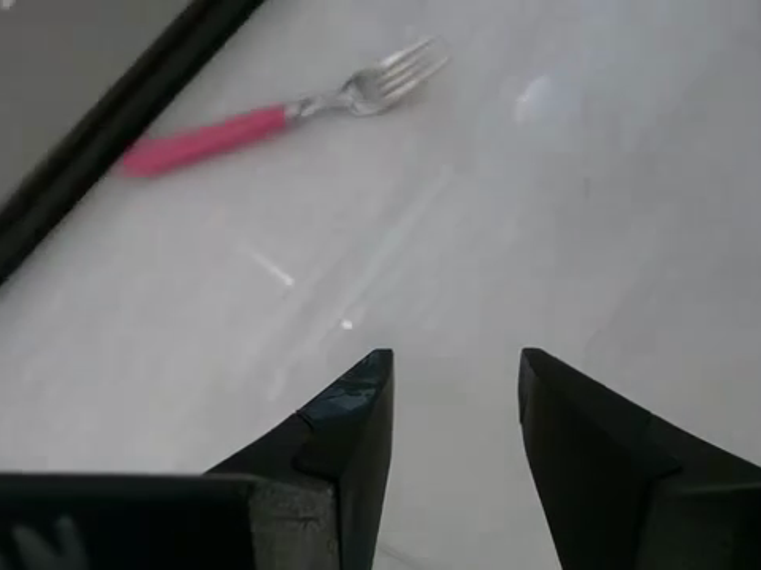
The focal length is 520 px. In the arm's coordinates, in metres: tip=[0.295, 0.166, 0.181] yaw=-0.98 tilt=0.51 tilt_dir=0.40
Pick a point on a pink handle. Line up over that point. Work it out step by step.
Pink handle: pixel (157, 155)
Going straight down, the gripper lands at: (393, 373)
Gap right in the image ≈ -0.131 m
Gap up in the image ≈ 0.119 m
Image right, in the arm's axes = (cos(yaw), sin(yaw)) = (cos(-0.98), sin(-0.98)) = (0.557, -0.830)
Image up, in the arm's axes = (-sin(yaw), cos(yaw)) = (0.830, 0.557)
Move = gap right × image right + gap up × image up = -0.131 × (0.557, -0.830) + 0.119 × (0.830, 0.557) = (0.026, 0.175) m
Target = tip + move = (0.295, 0.166) + (0.026, 0.175) = (0.321, 0.341) m
Distance to move = √(0.026² + 0.175²) = 0.177 m
Lined up already (within 0.02 m)? 0.177 ≥ 0.02, so no
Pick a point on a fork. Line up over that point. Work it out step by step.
Fork: pixel (376, 87)
Going straight down, the gripper lands at: (393, 373)
Gap right in the image ≈ -0.011 m
Gap up in the image ≈ 0.166 m
Image right, in the arm's axes = (cos(yaw), sin(yaw)) = (cos(-0.98), sin(-0.98)) = (0.557, -0.830)
Image up, in the arm's axes = (-sin(yaw), cos(yaw)) = (0.830, 0.557)
Move = gap right × image right + gap up × image up = -0.011 × (0.557, -0.830) + 0.166 × (0.830, 0.557) = (0.132, 0.102) m
Target = tip + move = (0.295, 0.166) + (0.132, 0.102) = (0.427, 0.268) m
Distance to move = √(0.132² + 0.102²) = 0.167 m
Lined up already (within 0.02 m)? 0.167 ≥ 0.02, so no
